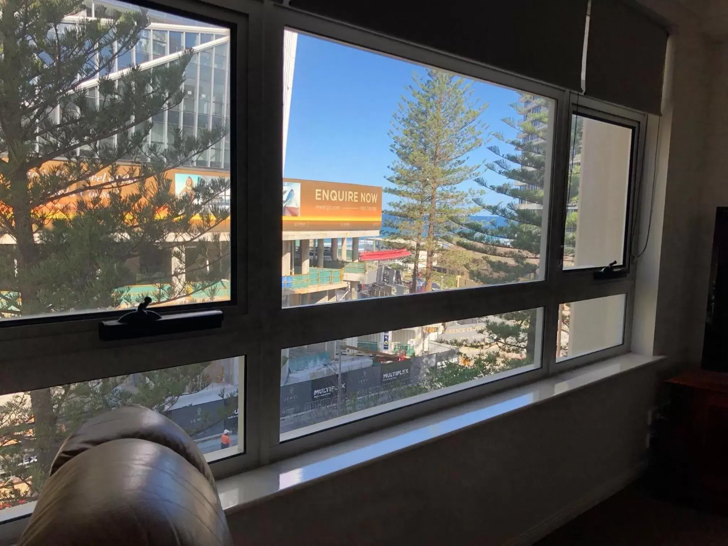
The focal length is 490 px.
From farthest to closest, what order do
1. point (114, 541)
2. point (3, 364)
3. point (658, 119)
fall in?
point (658, 119) → point (3, 364) → point (114, 541)

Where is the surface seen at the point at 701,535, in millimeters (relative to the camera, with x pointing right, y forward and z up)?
(1628, 2361, -1269)

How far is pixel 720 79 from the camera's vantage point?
297cm

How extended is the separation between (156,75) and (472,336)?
1.60 meters

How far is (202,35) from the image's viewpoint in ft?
4.13

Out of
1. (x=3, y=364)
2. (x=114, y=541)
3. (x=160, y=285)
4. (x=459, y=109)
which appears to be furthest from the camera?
(x=459, y=109)

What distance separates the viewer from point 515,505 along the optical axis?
2125 millimetres

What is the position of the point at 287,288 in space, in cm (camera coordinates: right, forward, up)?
(-23, 148, -5)

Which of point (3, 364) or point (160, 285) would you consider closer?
point (3, 364)

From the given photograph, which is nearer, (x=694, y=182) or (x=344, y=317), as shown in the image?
(x=344, y=317)

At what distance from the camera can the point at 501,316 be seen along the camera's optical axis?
2271 millimetres

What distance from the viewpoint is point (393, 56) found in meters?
1.67

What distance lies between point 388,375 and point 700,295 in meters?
2.44

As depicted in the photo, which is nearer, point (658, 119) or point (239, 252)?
point (239, 252)

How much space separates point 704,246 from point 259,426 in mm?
3044

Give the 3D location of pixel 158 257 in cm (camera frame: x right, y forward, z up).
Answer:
(-52, 123, 4)

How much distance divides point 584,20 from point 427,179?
1103mm

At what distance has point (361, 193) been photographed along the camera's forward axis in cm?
165

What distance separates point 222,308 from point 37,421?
49 centimetres

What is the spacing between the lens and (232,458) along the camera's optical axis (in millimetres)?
1393

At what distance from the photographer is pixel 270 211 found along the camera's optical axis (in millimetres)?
1383

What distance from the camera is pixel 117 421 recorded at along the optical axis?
0.82 m

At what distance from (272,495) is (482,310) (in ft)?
3.74
